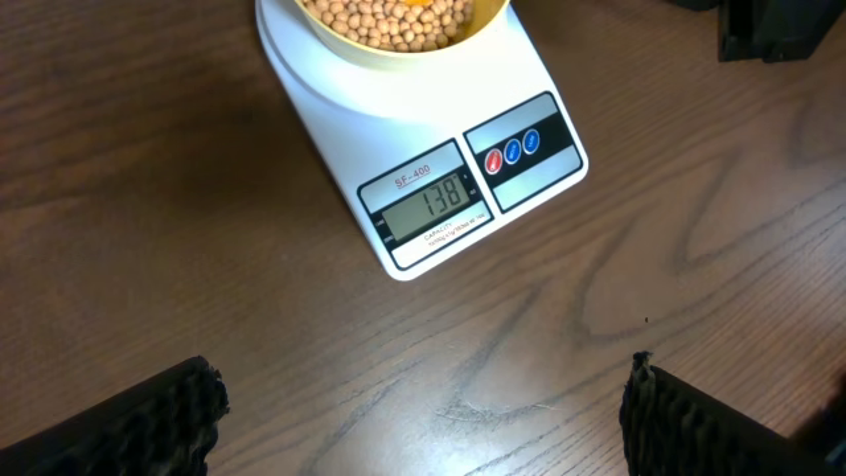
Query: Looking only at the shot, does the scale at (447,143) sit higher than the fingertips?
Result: Yes
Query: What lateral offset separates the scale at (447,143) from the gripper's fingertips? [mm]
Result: Right by 12 millimetres
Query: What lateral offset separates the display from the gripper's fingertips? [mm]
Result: Right by 9 millimetres
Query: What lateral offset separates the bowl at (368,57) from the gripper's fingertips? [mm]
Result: Left by 27 millimetres
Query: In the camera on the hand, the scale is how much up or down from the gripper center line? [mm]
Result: Up by 10 millimetres
